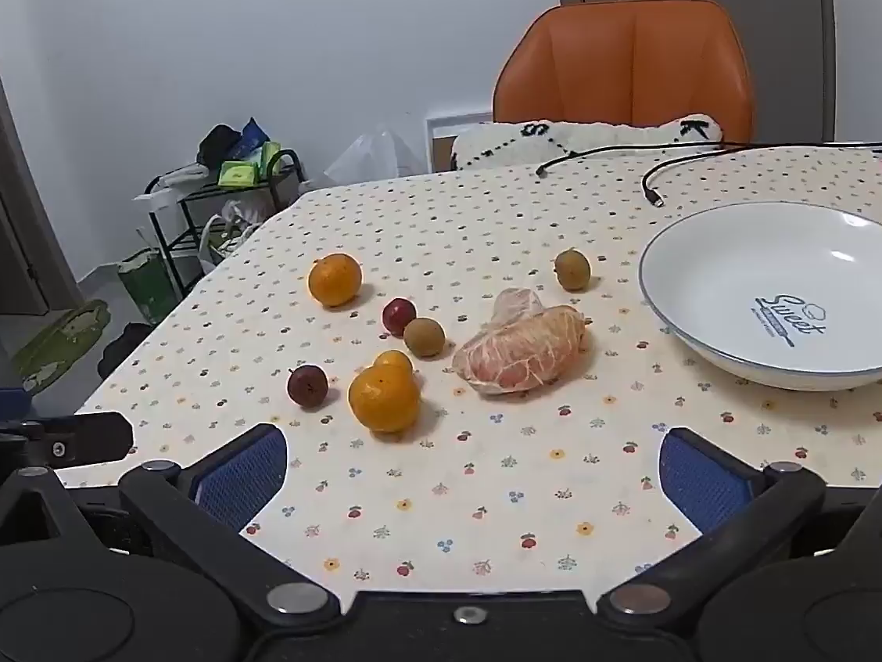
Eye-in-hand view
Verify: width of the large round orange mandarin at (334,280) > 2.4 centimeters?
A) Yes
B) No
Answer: A) Yes
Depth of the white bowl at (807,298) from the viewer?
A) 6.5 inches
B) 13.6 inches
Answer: B) 13.6 inches
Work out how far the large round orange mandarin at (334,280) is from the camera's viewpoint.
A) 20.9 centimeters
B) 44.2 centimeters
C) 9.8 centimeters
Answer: B) 44.2 centimeters
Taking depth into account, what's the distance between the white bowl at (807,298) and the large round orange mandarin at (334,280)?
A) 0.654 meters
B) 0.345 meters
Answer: B) 0.345 meters
